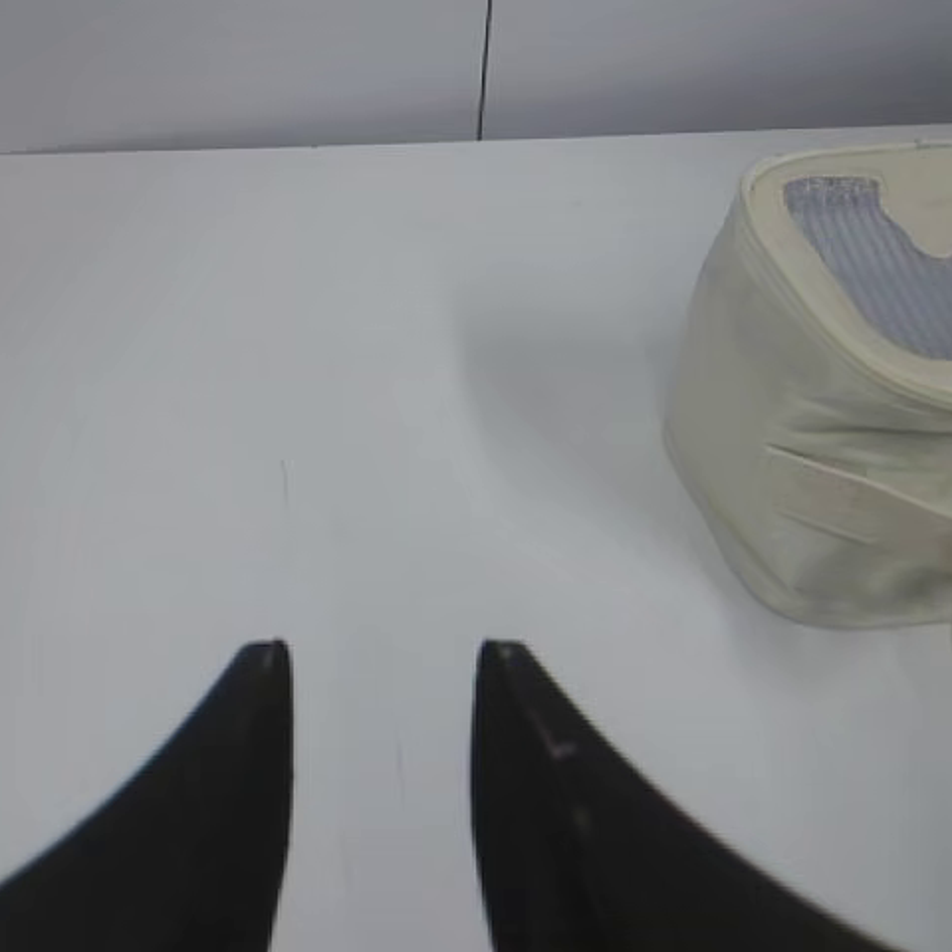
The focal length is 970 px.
* **side offset from the fingertips to the bag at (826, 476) (millimeters; count right as positive):** 166
* **remaining stroke from the fingertips to the bag (millimeters):** 228
